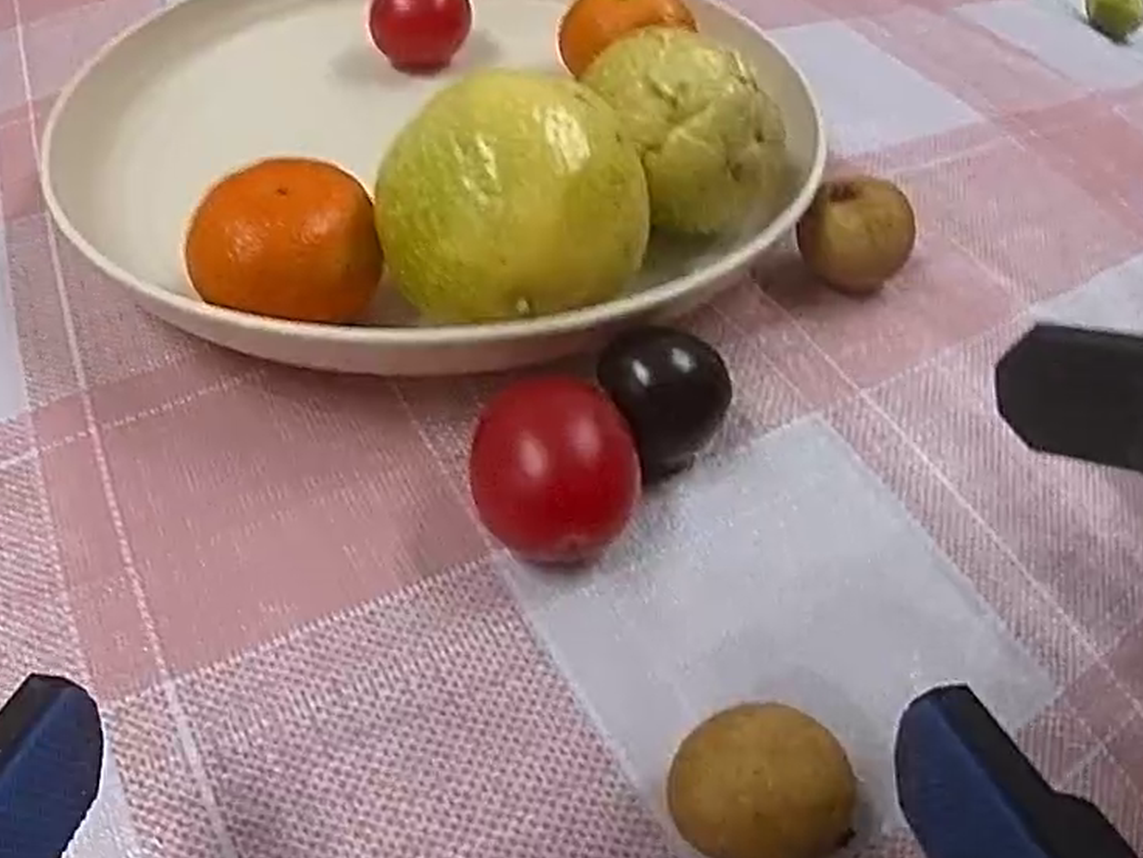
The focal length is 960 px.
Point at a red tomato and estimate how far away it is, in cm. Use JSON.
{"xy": [551, 449], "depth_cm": 15.1}
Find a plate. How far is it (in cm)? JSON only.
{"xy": [267, 62], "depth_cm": 27.5}
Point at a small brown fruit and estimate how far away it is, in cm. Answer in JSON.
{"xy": [757, 778], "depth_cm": 11.6}
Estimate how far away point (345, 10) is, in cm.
29.1
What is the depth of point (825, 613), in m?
0.159
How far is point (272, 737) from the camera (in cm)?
14.1
